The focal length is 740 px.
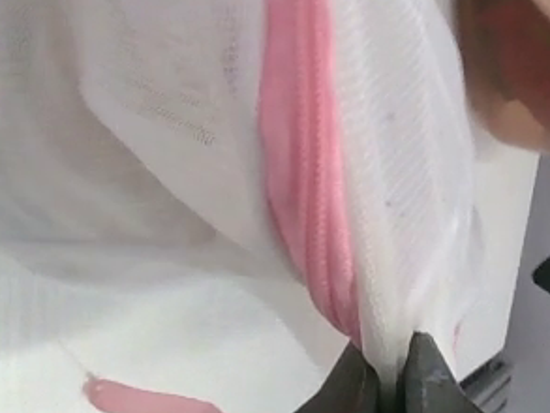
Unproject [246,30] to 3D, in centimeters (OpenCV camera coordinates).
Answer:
(-0.4, -2.6, 11.6)

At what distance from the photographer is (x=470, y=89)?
0.52 metres

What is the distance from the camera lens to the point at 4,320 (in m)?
0.24

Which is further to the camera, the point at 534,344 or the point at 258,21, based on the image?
the point at 534,344

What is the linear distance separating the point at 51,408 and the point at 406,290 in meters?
0.18

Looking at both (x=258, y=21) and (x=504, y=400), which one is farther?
(x=504, y=400)

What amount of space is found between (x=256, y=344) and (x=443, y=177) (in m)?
0.23

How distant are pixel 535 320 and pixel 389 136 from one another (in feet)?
2.40

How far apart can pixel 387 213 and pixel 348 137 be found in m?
0.01

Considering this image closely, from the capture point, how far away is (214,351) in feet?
1.07

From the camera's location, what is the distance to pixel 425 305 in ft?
0.41

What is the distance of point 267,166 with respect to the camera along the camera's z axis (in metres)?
0.12

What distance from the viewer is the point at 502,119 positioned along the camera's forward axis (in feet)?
1.75

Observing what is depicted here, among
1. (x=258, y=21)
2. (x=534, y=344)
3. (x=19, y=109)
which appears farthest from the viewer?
(x=534, y=344)

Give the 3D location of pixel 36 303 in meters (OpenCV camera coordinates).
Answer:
(-0.073, 0.031, 0.244)

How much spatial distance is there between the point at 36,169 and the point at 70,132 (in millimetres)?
15

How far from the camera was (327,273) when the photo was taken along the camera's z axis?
111mm

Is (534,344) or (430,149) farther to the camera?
(534,344)

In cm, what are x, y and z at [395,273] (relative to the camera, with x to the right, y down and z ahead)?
(1.9, 1.1, 11.7)

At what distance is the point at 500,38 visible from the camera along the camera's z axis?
1.548ft

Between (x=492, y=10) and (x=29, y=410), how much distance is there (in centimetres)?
35.7

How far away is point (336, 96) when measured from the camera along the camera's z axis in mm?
109

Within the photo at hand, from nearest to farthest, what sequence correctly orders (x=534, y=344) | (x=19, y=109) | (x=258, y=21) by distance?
(x=258, y=21)
(x=19, y=109)
(x=534, y=344)
